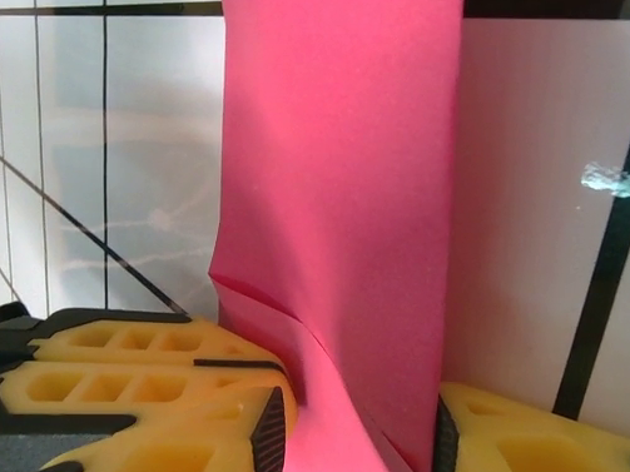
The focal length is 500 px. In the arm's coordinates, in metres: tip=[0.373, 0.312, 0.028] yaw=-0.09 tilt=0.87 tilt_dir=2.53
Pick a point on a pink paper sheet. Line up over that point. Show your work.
Pink paper sheet: pixel (341, 10)
Going straight down, the gripper lands at: (377, 399)
Gap right in the picture ≈ -0.004 m
Gap up in the picture ≈ 0.075 m
Picture right, in the arm's axes = (cos(yaw), sin(yaw)) = (cos(-0.09), sin(-0.09)) = (0.996, -0.090)
Picture up, in the arm's axes = (-sin(yaw), cos(yaw)) = (0.090, 0.996)
Move = gap right · picture right + gap up · picture up = -0.004 · (0.996, -0.090) + 0.075 · (0.090, 0.996) = (0.003, 0.075) m
Target = tip + move = (0.373, 0.312) + (0.003, 0.075) = (0.376, 0.387) m
Length of the move = √(0.003² + 0.075²) = 0.075 m
Lined up before moving (within 0.02 m)? 0.075 ≥ 0.02, so no
